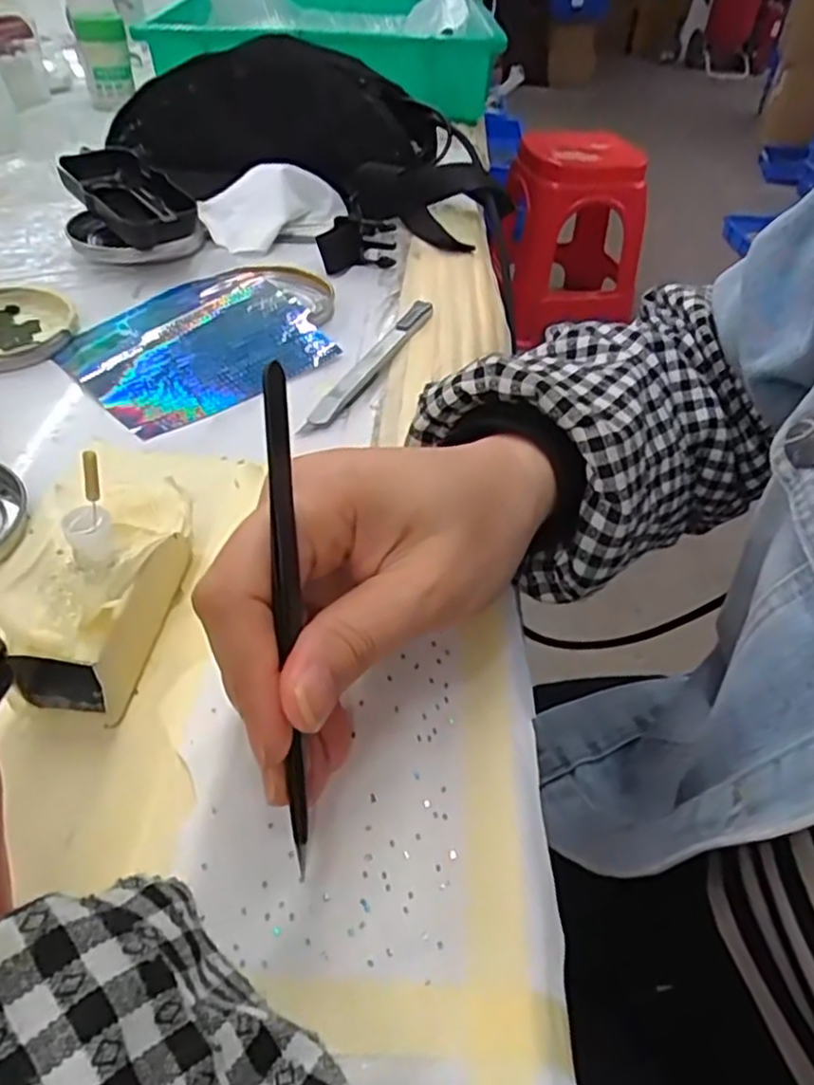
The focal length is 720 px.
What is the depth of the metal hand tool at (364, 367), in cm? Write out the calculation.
Edges: (431, 303), (304, 434)
True size across the view ≈ 9.8 cm
Size in pixels = √((431 − 304)² + (434 − 303)²) = 182 px
Distance = focal length × true size ÷ size in pixels = 720 × 9.8 ÷ 182 = 38.8 cm
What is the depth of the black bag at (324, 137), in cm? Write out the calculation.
Edges: (148, 80), (472, 249)
True size across the view ≈ 29.4 cm
Size in pixels = √((472 − 148)² + (249 − 80)²) = 365 px
Distance = focal length × true size ÷ size in pixels = 720 × 29.4 ÷ 365 = 58.0 cm
